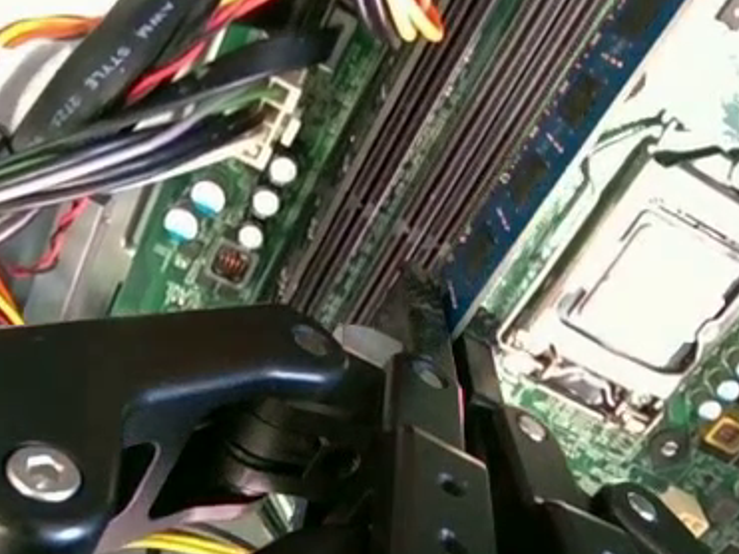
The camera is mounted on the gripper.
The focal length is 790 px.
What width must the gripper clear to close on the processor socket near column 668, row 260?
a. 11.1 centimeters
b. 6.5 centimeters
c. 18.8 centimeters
b. 6.5 centimeters
